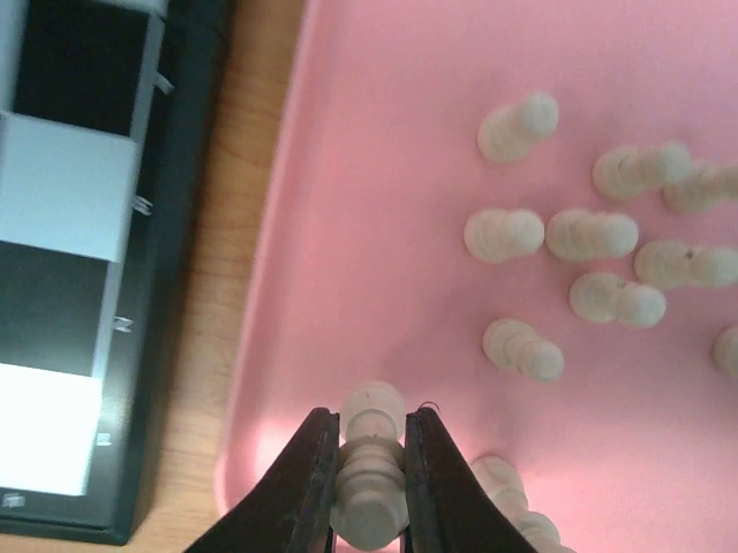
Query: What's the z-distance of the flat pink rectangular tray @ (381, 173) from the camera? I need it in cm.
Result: 13 cm.
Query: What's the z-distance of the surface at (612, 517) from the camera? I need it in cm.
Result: 15 cm.
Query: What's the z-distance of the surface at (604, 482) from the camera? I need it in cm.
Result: 15 cm.
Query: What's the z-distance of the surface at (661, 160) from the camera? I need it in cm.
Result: 12 cm.
